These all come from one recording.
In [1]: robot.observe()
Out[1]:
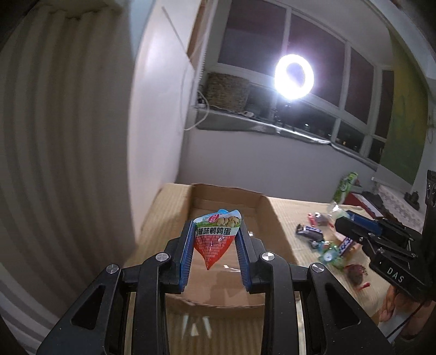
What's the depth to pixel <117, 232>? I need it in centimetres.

Roughly 23.1 cm.

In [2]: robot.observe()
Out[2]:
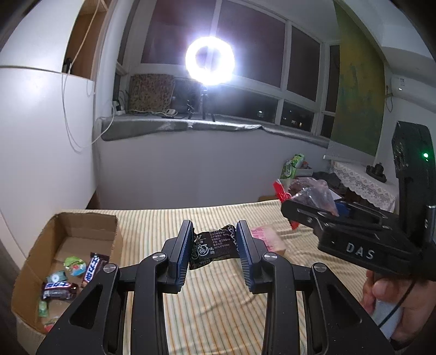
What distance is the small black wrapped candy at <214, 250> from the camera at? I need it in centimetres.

Roughly 10.3 cm.

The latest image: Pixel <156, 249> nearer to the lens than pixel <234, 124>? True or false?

True.

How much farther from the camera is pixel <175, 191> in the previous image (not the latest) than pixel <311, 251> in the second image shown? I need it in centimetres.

11.3 cm.

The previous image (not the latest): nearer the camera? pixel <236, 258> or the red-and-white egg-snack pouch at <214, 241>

The red-and-white egg-snack pouch at <214, 241>.

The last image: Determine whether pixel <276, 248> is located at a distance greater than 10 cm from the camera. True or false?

True.

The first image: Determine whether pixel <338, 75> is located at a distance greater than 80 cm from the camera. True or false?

True.

